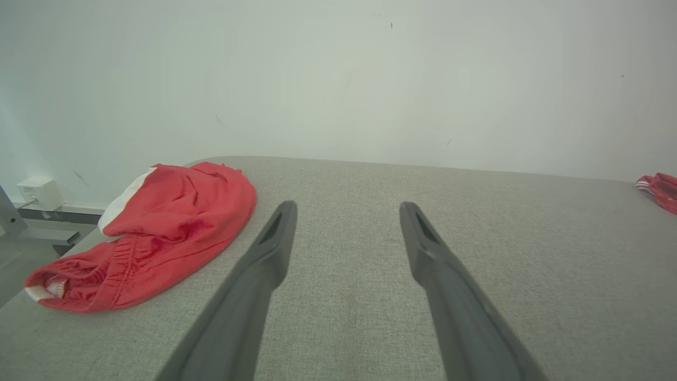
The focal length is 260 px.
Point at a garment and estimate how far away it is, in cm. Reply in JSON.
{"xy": [163, 232], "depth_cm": 23.2}
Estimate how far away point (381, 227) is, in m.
0.302
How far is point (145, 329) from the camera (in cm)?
19.6
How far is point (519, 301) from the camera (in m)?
0.227
